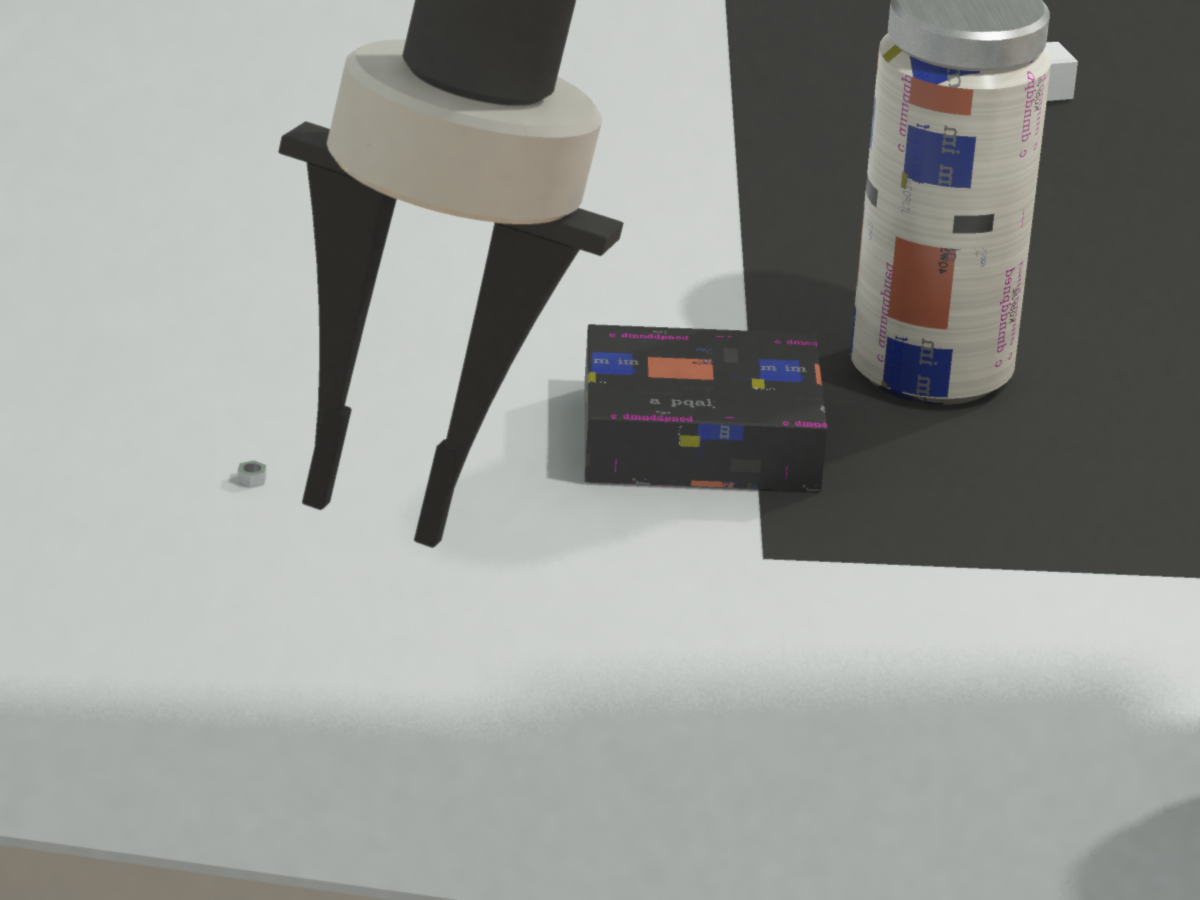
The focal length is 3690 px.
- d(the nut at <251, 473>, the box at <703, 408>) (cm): 16
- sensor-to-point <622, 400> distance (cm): 132
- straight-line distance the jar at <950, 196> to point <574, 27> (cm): 38
